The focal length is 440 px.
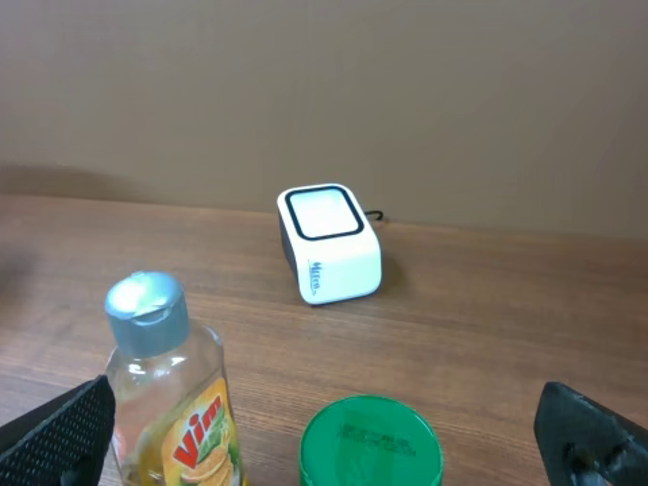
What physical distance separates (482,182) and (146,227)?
48.3 cm

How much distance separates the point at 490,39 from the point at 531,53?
0.05m

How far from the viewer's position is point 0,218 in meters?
0.70

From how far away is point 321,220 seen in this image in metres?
0.47

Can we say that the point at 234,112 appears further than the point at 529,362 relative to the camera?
Yes

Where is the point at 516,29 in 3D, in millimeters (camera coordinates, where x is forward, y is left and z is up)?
(493, -219, 244)

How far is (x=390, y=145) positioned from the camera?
1.941 ft

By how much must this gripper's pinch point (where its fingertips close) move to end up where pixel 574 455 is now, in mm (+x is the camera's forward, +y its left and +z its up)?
(-14, -47, -5)

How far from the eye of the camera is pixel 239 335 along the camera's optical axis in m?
0.41

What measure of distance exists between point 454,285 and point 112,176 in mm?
584

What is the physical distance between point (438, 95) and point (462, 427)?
0.40 metres

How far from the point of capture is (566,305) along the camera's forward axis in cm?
44.0

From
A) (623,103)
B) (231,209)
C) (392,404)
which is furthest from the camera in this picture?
(231,209)

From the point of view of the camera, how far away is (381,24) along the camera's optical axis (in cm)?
52.8

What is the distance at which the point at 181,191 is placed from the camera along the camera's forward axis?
2.343ft

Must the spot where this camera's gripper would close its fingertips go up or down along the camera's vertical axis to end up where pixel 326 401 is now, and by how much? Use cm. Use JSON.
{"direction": "down", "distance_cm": 8.7}

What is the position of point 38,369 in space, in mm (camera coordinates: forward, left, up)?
(379, 249, -110)

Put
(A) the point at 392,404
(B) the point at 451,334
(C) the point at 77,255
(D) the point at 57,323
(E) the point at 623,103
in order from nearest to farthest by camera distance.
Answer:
(A) the point at 392,404 → (B) the point at 451,334 → (D) the point at 57,323 → (E) the point at 623,103 → (C) the point at 77,255

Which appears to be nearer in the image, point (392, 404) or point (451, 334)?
point (392, 404)

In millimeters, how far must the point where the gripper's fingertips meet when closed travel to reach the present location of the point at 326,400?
257

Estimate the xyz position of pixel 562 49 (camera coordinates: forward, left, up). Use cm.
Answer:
(49.1, -27.0, 22.0)

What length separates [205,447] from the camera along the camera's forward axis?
0.20 m

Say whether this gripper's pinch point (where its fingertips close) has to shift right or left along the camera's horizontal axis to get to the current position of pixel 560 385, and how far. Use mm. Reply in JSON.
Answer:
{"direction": "right", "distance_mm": 48}

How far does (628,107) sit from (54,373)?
654 mm

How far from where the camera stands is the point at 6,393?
35.3 centimetres

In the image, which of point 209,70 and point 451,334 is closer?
point 451,334

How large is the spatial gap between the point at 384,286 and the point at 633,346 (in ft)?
0.77
